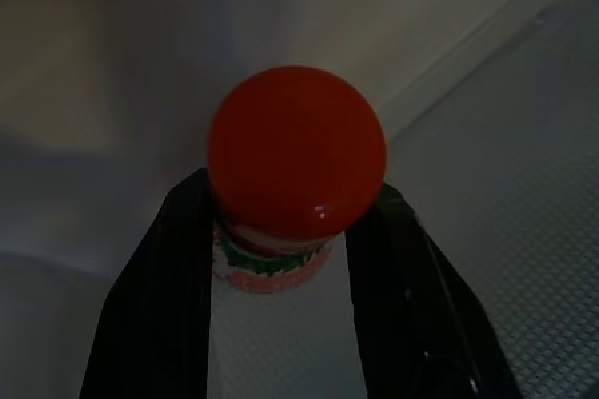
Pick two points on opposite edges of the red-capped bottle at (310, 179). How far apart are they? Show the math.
True size ≈ 2.5 cm
Edge pixels: (211, 179), (382, 179)
Apparent size = 382 − 211 = 171 px
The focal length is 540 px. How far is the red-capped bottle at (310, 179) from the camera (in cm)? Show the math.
Distance from the camera = focal length × true size ÷ apparent size = 540 × 2.5 ÷ 171 = 7.9 cm
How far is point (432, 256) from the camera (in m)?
0.077
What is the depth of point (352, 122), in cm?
8.0
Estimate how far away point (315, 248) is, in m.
0.087
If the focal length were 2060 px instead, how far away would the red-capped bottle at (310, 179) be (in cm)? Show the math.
Distance from the camera = focal length × true size ÷ apparent size = 2060 × 2.5 ÷ 171 = 30.1 cm
